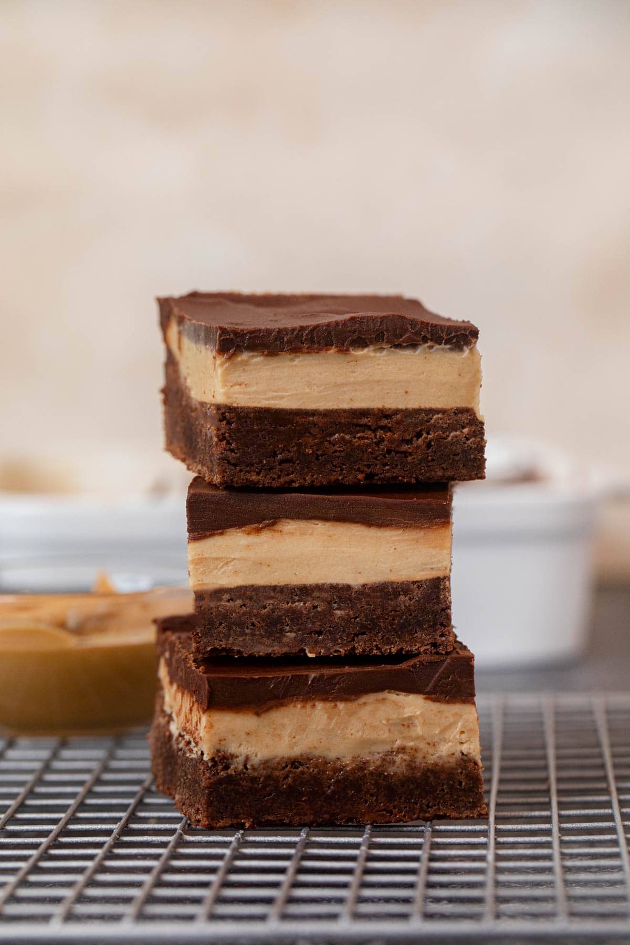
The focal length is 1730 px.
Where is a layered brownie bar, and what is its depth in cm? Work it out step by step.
Location: (315, 736)
Edges: (151, 731), (477, 747)
Apparent size = sqrt((477 - 151)^2 + (747 - 731)^2) = 326 px
True size: about 5.5 cm
Distance = focal length * true size / apparent size = 1730 * 5.5 / 326 = 29.2 cm
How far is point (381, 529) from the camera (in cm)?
28.7
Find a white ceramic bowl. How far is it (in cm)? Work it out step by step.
Location: (523, 558)
Edges: (517, 662), (529, 447)
Apparent size = sqrt((529 - 517)^2 + (662 - 447)^2) = 215 px
True size: about 5.0 cm
Distance = focal length * true size / apparent size = 1730 * 5.0 / 215 = 40.2 cm
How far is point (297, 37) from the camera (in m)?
0.472
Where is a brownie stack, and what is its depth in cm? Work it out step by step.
Location: (317, 560)
Edges: (314, 825), (317, 296)
Apparent size = sqrt((317 - 314)^2 + (825 - 296)^2) = 529 px
True size: about 8.8 cm
Distance = focal length * true size / apparent size = 1730 * 8.8 / 529 = 28.8 cm
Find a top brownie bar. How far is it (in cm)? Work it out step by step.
Location: (320, 391)
Edges: (167, 377), (476, 406)
Apparent size = sqrt((476 - 167)^2 + (406 - 377)^2) = 310 px
True size: about 5.1 cm
Distance = focal length * true size / apparent size = 1730 * 5.1 / 310 = 28.5 cm
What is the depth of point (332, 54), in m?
0.472
